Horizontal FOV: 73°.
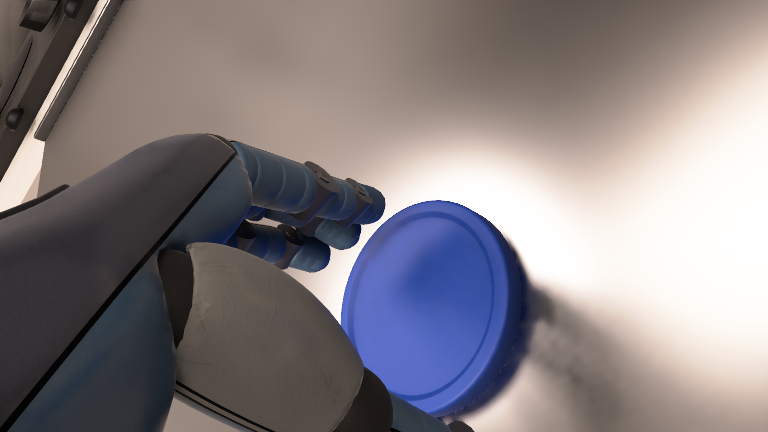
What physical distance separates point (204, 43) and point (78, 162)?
327 millimetres

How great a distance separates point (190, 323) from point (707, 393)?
124 millimetres

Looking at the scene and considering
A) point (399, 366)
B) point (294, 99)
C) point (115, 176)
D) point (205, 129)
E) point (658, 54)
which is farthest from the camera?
point (205, 129)

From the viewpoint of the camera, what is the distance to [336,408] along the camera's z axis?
8.5 centimetres

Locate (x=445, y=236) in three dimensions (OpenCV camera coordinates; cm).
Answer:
(2.3, 0.8, 19.3)

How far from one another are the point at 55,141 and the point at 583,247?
92.9 cm

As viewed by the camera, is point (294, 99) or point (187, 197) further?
point (294, 99)

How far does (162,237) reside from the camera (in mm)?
80

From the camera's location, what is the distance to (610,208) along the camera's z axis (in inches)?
6.30

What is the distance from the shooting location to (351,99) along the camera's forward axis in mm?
280

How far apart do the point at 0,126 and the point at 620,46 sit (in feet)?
7.046

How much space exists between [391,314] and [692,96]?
0.124 m

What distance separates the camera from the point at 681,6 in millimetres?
165

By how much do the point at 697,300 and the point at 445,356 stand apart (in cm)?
7.8

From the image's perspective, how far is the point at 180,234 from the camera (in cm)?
8.4

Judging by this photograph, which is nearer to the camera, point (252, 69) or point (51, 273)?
point (51, 273)

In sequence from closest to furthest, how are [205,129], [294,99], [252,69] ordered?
[294,99], [252,69], [205,129]

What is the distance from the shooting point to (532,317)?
16.7 centimetres

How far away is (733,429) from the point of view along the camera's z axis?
0.400ft

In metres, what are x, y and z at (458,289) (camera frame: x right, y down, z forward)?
(0.026, 0.026, 0.181)

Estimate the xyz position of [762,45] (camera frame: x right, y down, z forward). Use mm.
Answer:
(106, -48, 145)

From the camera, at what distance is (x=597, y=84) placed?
177mm

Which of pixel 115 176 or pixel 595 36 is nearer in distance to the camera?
pixel 115 176
